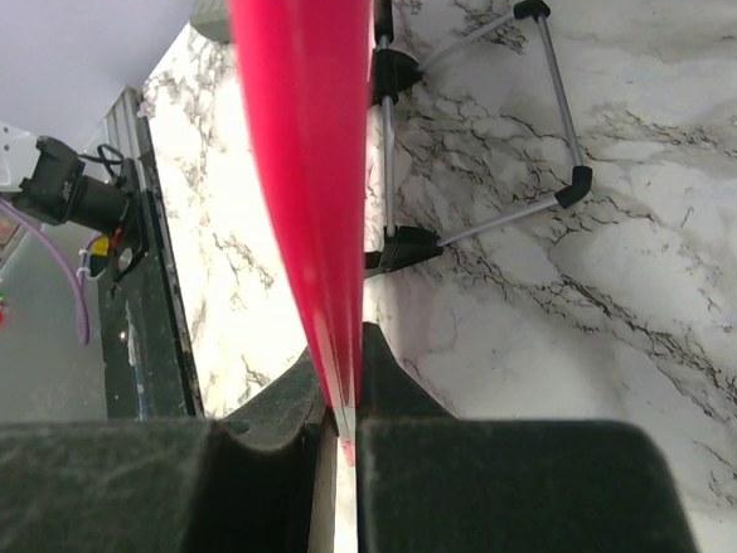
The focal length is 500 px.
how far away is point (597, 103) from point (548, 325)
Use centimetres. 13.2 centimeters
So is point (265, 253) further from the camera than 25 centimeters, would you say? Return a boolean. True
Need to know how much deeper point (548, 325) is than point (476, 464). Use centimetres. 23.0 centimeters
